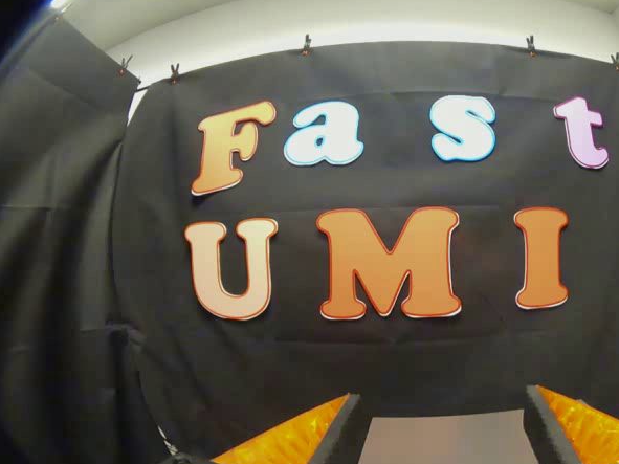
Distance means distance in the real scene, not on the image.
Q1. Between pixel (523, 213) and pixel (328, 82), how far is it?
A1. about 77 centimeters

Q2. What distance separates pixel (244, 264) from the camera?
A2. about 95 centimeters

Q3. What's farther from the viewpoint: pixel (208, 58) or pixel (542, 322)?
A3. pixel (208, 58)

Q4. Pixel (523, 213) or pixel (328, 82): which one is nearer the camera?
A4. pixel (523, 213)

